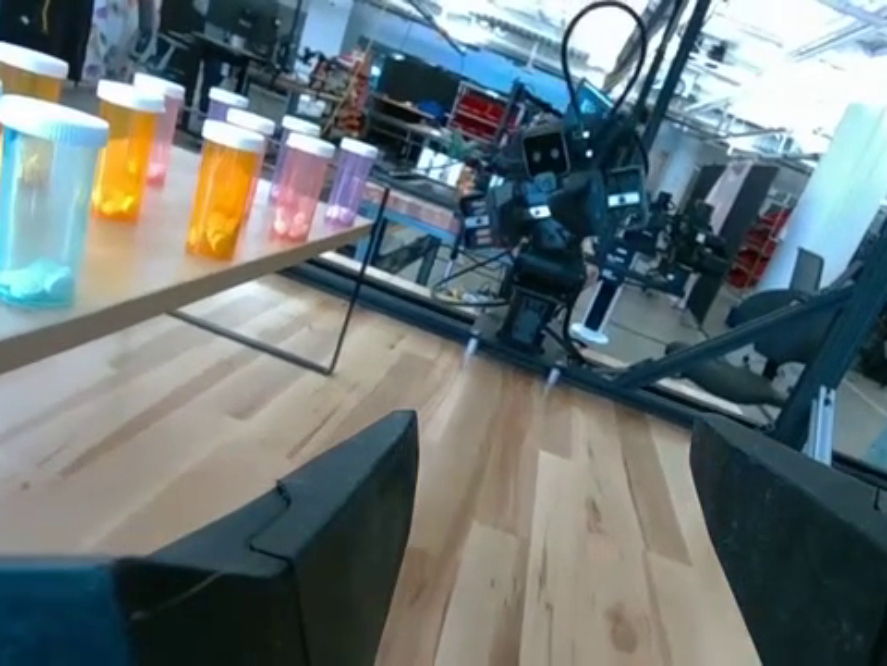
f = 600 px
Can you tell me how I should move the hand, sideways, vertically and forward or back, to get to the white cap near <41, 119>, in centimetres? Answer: left 15.1, up 5.6, forward 9.2
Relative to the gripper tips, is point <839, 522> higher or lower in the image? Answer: Lower
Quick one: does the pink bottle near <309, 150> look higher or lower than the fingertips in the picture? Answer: Higher
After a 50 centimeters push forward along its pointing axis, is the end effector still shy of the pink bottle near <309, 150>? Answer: No
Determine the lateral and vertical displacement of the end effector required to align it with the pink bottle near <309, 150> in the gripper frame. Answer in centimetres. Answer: left 13.3, up 3.9
